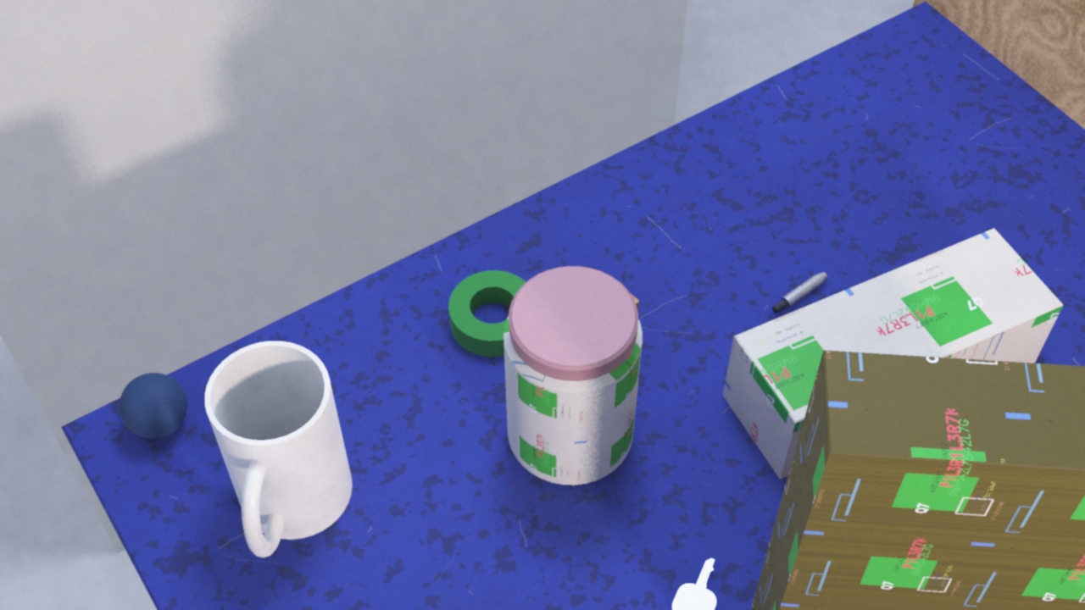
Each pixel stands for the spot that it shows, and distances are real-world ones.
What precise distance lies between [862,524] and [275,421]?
0.412 metres

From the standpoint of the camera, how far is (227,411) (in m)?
0.827

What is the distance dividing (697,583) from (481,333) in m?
0.223

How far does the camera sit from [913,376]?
1.909 feet

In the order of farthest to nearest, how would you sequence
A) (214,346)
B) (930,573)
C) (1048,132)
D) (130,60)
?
(214,346), (130,60), (1048,132), (930,573)

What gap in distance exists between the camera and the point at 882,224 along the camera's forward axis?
3.332ft

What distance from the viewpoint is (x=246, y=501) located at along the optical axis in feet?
2.533

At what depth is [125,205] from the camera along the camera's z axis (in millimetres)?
1264

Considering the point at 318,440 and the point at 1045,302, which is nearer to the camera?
the point at 318,440

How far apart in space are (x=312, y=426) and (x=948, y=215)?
1.681 feet

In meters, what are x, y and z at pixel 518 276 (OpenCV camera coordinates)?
(-0.017, -0.020, 0.962)

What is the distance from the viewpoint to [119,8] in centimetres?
111.2

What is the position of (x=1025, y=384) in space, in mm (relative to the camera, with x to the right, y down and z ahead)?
(203, 33, 580)

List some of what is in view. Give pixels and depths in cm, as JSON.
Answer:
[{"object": "mug", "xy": [288, 464], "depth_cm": 79.2}, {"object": "jar", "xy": [571, 374], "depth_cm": 78.3}]

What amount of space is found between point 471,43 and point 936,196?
21.07 inches

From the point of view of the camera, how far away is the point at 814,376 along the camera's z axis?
0.850 metres

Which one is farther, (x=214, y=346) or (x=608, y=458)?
(x=214, y=346)

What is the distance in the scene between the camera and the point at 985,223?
101.6cm
